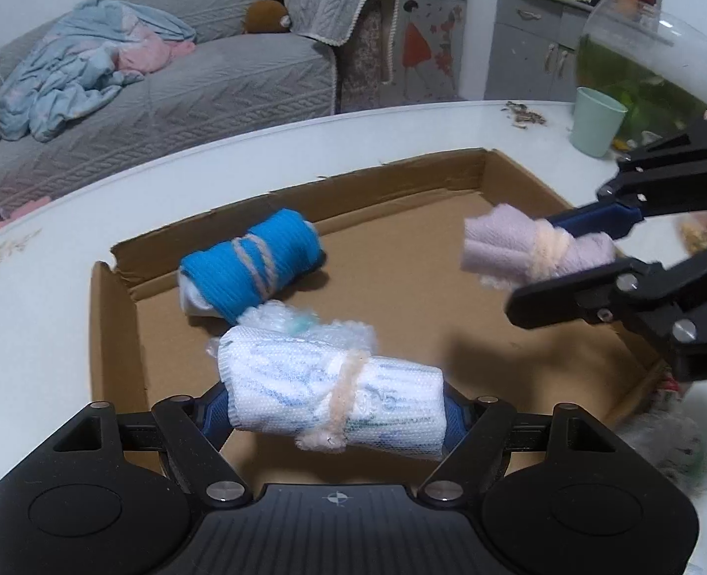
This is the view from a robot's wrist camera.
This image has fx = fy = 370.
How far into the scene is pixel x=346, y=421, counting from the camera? Pixel x=346, y=421 sits about 11.4 cm away.
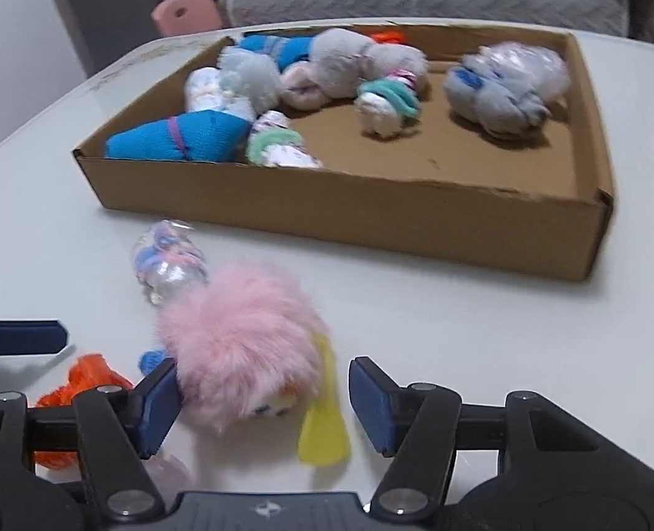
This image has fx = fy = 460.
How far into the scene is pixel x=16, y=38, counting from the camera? Pixel x=16, y=38 sits about 108.9 cm away.
